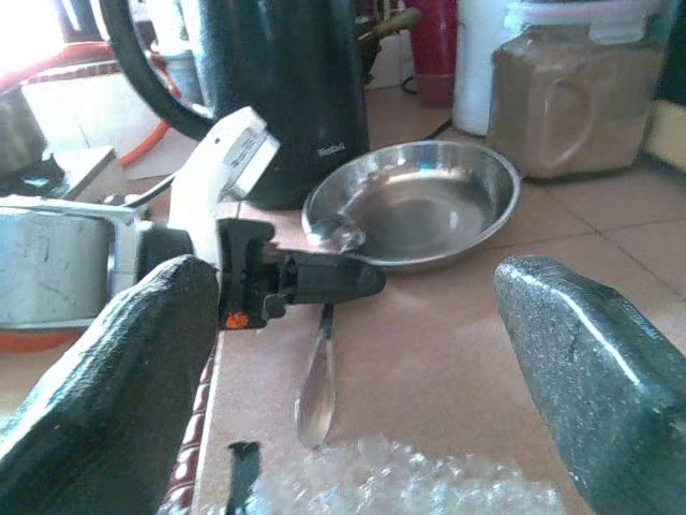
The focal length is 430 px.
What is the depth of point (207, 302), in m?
0.093
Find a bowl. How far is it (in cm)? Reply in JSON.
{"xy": [412, 205], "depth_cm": 37.0}
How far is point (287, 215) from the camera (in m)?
0.411
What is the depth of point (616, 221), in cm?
33.3
